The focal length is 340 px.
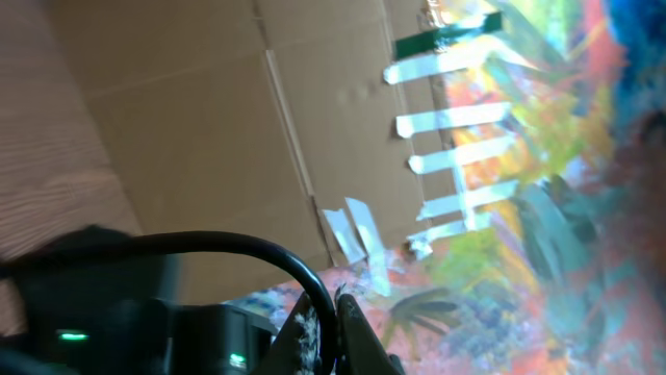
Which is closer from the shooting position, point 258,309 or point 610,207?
point 258,309

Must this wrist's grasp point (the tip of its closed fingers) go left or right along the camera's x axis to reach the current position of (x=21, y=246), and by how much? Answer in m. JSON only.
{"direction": "left", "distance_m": 0.460}

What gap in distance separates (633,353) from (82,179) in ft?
5.91

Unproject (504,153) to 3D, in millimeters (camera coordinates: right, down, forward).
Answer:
(493, -99, 975)

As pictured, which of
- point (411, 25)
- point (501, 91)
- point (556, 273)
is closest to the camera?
point (411, 25)

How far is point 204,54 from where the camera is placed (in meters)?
0.79

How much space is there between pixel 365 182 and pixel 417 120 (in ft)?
0.71

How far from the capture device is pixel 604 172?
104.4cm

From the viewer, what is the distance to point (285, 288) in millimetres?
952

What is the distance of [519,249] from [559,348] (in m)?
0.43

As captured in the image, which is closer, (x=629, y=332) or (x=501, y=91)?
(x=501, y=91)

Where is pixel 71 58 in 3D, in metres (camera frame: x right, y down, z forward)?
(-0.583, -0.287, 0.743)

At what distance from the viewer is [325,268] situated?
960 mm

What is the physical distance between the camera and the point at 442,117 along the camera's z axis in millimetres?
919

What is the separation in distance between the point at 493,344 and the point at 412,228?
51.9 centimetres

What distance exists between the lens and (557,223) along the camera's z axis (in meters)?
1.05

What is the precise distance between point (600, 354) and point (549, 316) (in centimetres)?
29.7

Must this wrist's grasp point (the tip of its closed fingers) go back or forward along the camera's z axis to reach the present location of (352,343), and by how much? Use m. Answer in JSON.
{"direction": "back", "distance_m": 0.031}

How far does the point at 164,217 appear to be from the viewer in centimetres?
85.4

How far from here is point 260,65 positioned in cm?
80.9

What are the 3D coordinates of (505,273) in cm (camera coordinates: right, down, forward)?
(54.1, 27.0, 106.2)

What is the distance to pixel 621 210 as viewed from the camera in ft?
3.56

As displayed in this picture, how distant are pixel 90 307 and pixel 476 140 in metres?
0.97

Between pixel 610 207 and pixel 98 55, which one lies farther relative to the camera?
pixel 610 207

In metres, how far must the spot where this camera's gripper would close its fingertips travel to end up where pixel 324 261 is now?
0.88

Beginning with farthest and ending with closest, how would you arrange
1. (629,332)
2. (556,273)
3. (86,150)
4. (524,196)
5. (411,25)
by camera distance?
(629,332) > (556,273) > (524,196) > (411,25) > (86,150)

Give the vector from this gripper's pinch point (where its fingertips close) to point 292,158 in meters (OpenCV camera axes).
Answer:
(-0.105, -0.109, 0.777)
